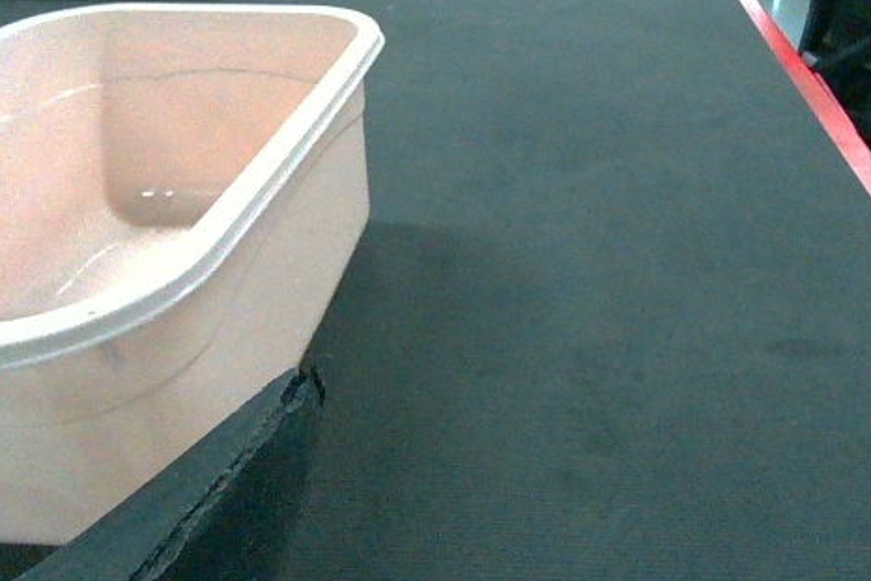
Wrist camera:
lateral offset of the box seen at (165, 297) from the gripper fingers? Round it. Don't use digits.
Thirteen centimetres left.

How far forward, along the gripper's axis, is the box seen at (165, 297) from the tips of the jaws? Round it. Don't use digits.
Twelve centimetres.

